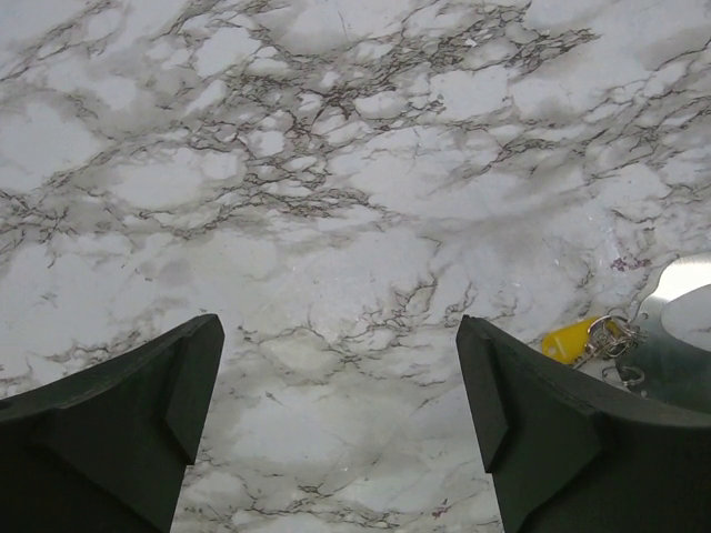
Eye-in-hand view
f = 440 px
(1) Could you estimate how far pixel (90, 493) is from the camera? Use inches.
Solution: roughly 3.0 in
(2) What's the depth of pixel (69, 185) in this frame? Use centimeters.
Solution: roughly 36.6 cm
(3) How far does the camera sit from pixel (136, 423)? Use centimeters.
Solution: roughly 9.1 cm
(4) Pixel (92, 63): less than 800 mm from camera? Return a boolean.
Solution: true
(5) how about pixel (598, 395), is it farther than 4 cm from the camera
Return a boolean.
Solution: true
